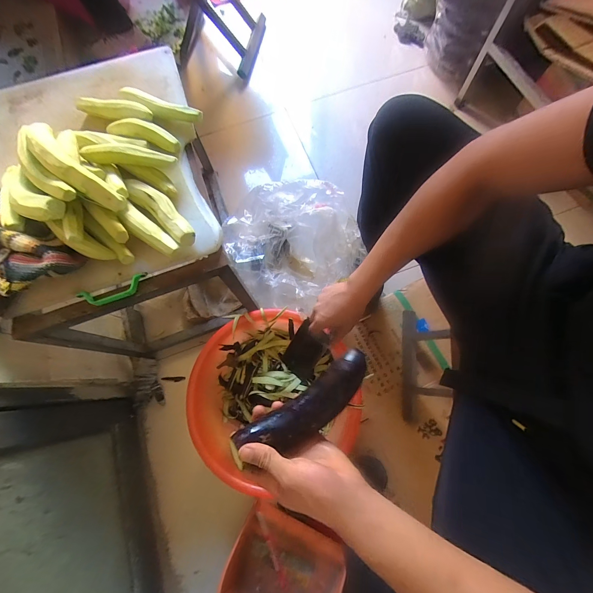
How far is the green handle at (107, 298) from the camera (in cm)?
51.3
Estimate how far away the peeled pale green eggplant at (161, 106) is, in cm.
60.3
